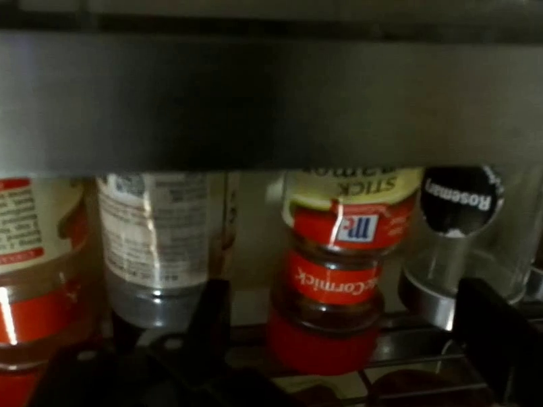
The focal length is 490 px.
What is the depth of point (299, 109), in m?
0.091
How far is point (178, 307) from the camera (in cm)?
15.1
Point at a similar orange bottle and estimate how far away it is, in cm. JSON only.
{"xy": [14, 317], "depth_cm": 14.6}
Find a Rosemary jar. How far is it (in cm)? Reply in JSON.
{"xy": [462, 222], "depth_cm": 16.2}
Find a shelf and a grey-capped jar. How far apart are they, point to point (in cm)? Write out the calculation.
Shelf: at (243, 108), depth ≈ 8.9 cm
Grey-capped jar: at (158, 269), depth ≈ 14.3 cm
Difference across the image ≈ 4.0 cm
Depth difference = 14.3 - 8.9 = 5.4 cm
Total distance = √(difference across the image² + depth difference²) = √(4.0² + 5.4²) = 6.7 cm
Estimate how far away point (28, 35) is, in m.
0.078
